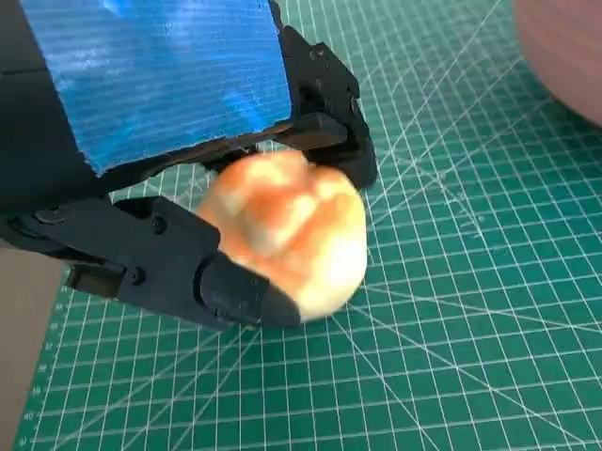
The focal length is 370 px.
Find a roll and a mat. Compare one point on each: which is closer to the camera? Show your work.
Roll: pixel (296, 230), depth ≈ 12.9 cm
Mat: pixel (470, 311), depth ≈ 15.1 cm
Depths: 12.9 < 15.1
Closer to the camera: roll
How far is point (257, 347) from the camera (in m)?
0.156
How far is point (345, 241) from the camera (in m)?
0.128
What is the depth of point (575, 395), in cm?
13.0
